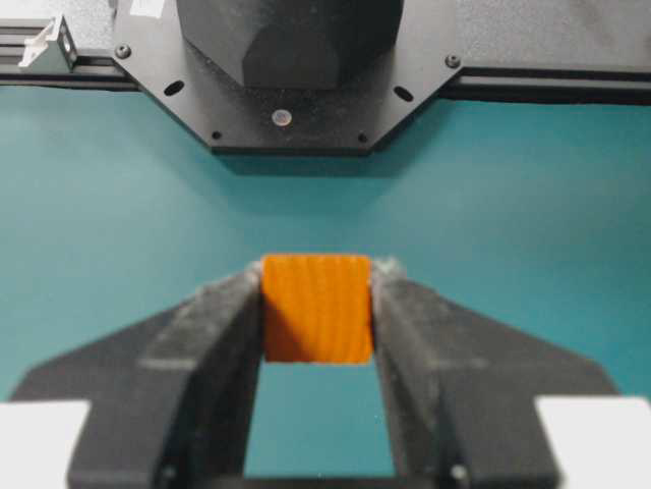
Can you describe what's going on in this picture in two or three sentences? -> A robot gripper with two dark fingers reaches in from the bottom of the view, with a plain cube between its fingertips. Below it is a smooth, flat work surface. At the top, a dark mounting plate with bolts and slots sits across a metal rail, holding the base of some equipment.
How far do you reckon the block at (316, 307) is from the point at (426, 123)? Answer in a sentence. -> In the real scene, the block at (316, 307) and the point at (426, 123) are separated by 24.4 cm, point to point.
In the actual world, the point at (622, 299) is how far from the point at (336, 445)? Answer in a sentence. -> Between the point at (622, 299) and the point at (336, 445), the distance is 15.8 cm.
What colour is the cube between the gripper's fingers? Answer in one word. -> Orange
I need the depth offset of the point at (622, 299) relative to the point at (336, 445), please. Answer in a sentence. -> The offset in depth of the point at (622, 299) relative to the point at (336, 445) is 4.5 cm.
